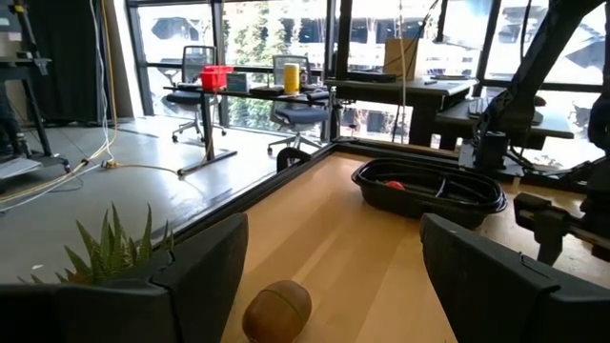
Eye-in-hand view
**Question:** fingertips to the brown fruit at pixel (278,311), forward component along the approach axis only? Measure in centimetres.
**Answer:** 10.5 centimetres

**Question:** For the next grasp on the brown fruit at pixel (278,311), shift left or shift right?
**Answer:** left

